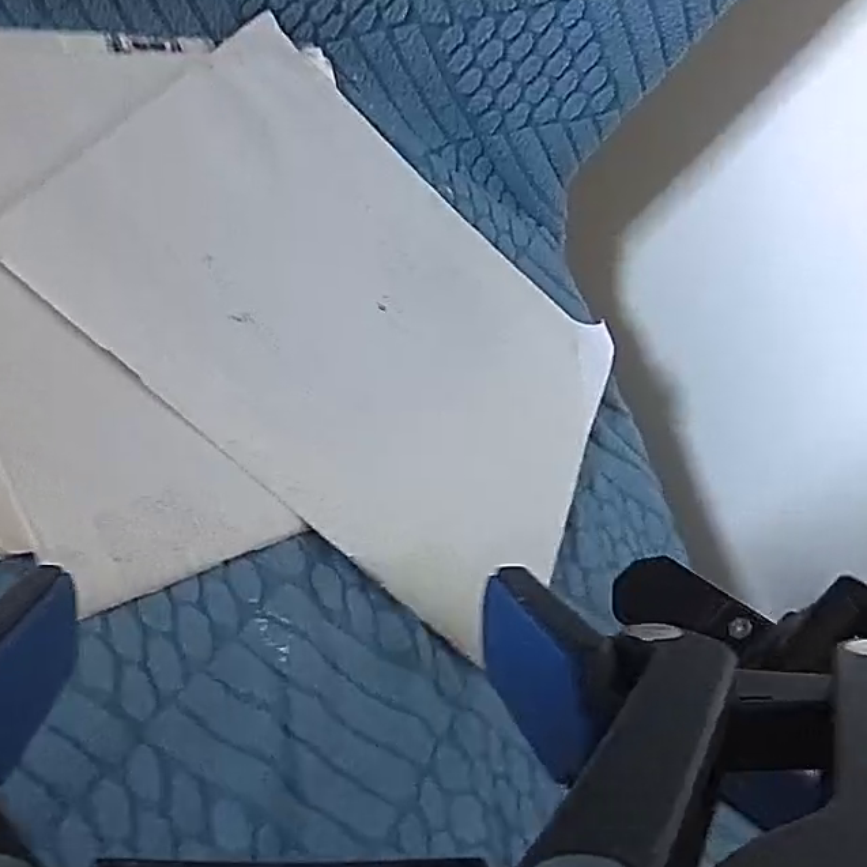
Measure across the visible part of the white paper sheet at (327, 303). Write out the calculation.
Actual size ≈ 19.7 cm
Endpoints: (119, 126), (568, 508)
Size in pixels = √((568 - 119)² + (508 - 126)²) = 590 px
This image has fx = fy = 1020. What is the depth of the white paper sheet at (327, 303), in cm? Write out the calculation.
Depth = focal length × actual size / size in pixels = 1020 × 19.7 / 590 = 34.1 cm
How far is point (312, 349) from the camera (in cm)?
31.2
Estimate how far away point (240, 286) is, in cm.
30.9
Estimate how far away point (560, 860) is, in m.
0.06
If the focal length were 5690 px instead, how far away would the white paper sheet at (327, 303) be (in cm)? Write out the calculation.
Depth = focal length × actual size / size in pixels = 5690 × 19.7 / 590 = 190.0 cm
